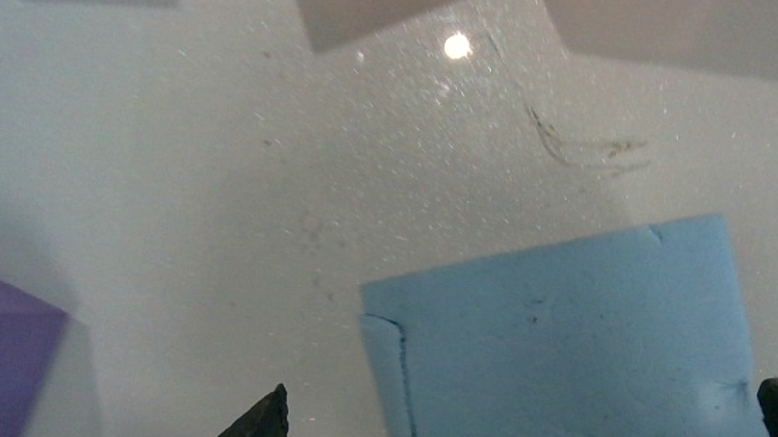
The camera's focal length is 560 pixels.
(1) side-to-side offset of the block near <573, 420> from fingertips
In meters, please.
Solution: 0.011 to the right
